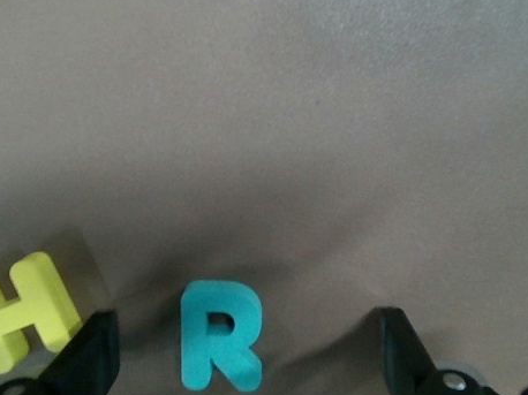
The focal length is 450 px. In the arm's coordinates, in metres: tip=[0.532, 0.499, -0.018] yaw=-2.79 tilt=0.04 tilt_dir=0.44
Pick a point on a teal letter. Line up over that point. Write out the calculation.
Teal letter: at (211, 344)
Going straight down, the gripper lands at: (249, 316)
Gap right in the image ≈ -0.010 m
Gap up in the image ≈ 0.003 m
Image right, in the arm's axes = (cos(yaw), sin(yaw)) = (cos(-2.79), sin(-2.79)) = (-0.939, -0.344)
Image up, in the arm's axes = (-sin(yaw), cos(yaw)) = (0.344, -0.939)
Move = gap right · image right + gap up · image up = -0.010 · (-0.939, -0.344) + 0.003 · (0.344, -0.939) = (0.010, 0.001) m
Target = tip + move = (0.532, 0.499) + (0.010, 0.001) = (0.542, 0.500) m
Length of the move = √(0.010² + 0.001²) = 0.010 m
Already lined up (within 0.02 m)? 0.010 < 0.02, so yes
